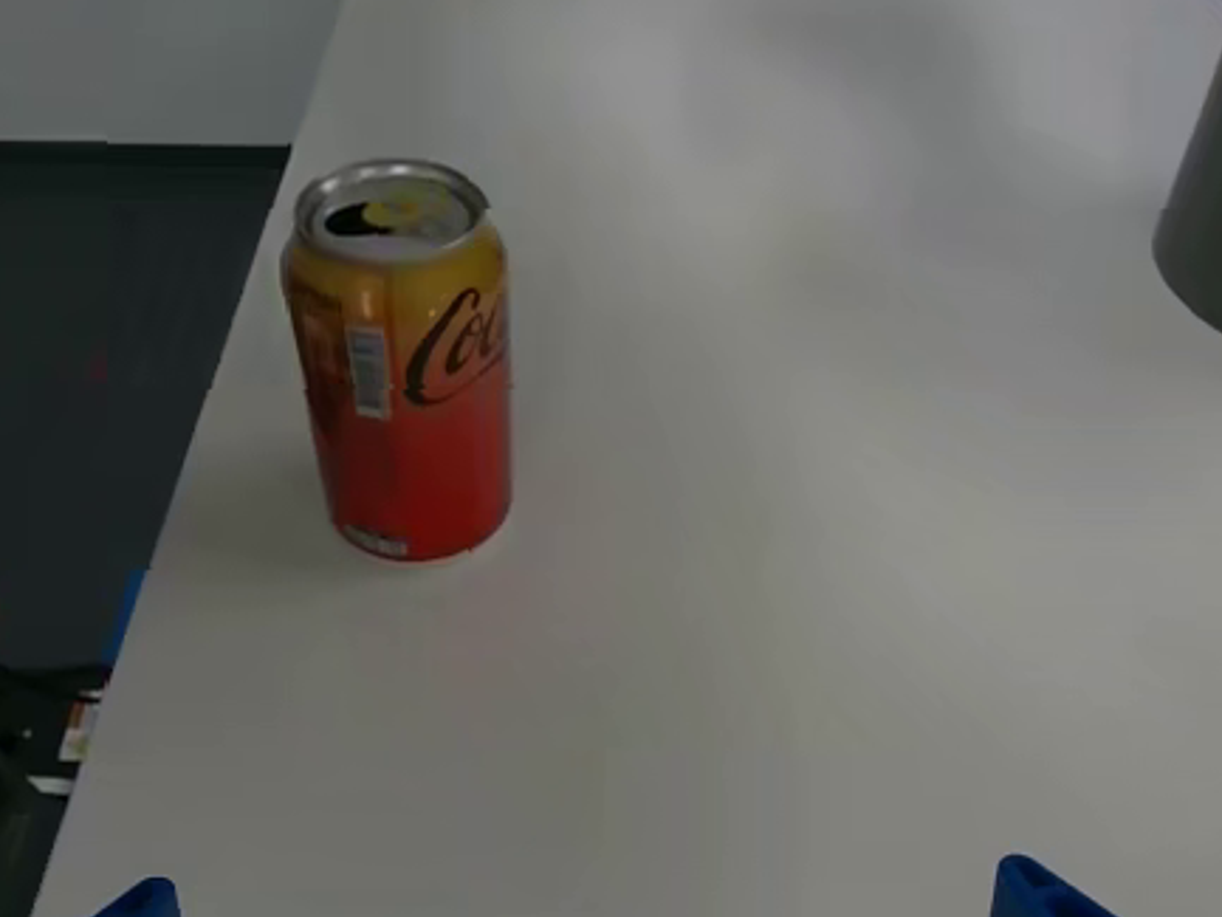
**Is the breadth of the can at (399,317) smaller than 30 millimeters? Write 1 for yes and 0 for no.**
0

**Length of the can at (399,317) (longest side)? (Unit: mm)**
126

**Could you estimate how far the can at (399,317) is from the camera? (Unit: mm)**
303

